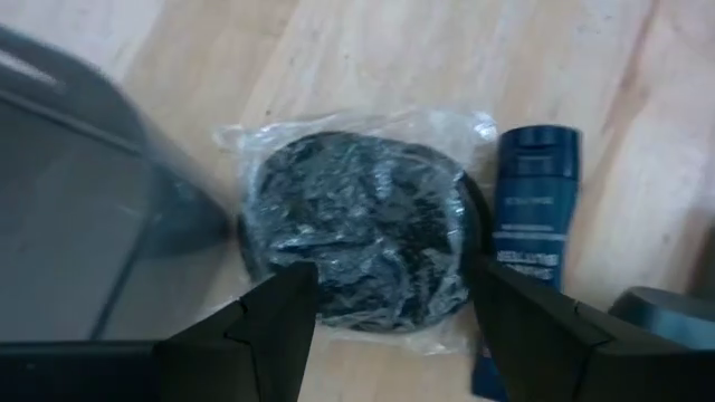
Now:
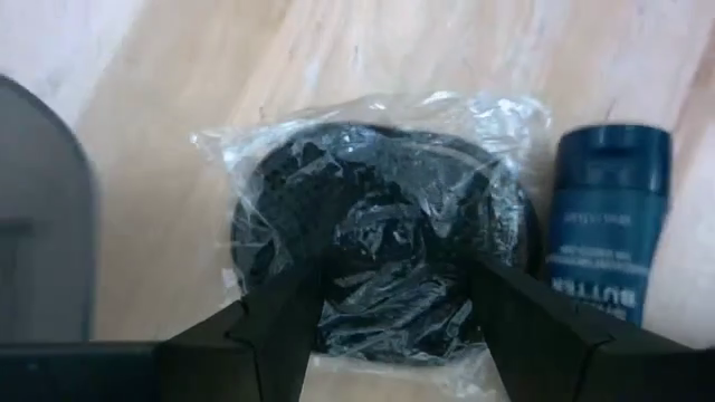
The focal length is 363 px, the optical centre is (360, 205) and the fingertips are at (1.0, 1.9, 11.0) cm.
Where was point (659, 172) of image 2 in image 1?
[571, 162]
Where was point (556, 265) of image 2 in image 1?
[500, 240]
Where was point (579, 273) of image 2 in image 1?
[516, 244]
